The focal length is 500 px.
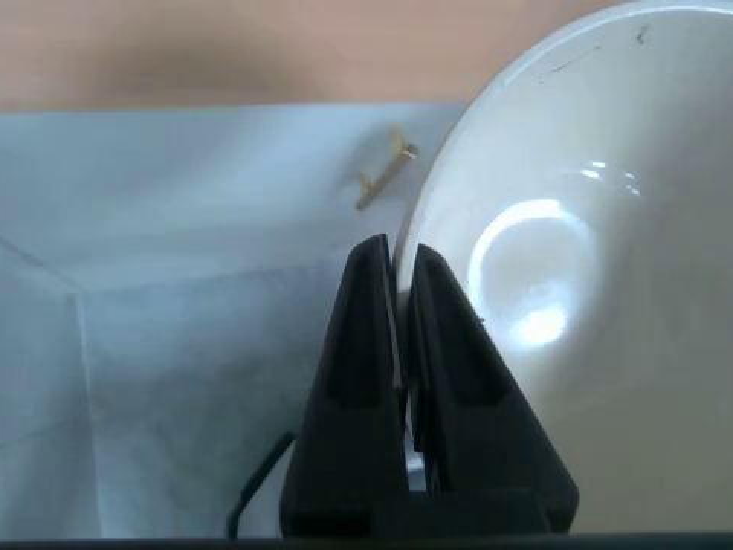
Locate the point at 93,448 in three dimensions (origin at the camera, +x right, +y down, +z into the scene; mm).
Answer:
(-495, 315, 888)

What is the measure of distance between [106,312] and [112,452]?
0.845ft

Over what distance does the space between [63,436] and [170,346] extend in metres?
0.231

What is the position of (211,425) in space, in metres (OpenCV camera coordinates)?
(-0.298, 0.290, 0.950)

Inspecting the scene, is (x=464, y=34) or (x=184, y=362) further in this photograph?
(x=184, y=362)

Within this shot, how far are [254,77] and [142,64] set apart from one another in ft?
0.184

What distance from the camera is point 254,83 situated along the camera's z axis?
26.9cm

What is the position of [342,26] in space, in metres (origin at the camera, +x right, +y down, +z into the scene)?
(-0.013, -0.141, 0.284)

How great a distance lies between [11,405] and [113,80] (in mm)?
537

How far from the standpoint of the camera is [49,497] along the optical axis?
2.276 feet

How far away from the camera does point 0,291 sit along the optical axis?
592 mm

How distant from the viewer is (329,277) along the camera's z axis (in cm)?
103.3

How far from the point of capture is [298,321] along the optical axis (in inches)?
39.63

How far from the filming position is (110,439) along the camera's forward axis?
2.937 feet

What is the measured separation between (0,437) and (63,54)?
52.0cm

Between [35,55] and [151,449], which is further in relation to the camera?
[151,449]

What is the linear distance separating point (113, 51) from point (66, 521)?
77.6 centimetres

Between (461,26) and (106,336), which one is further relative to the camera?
(106,336)

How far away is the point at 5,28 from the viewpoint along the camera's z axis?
0.236m

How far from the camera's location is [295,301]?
3.297 ft

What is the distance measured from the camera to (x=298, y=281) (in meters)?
1.009
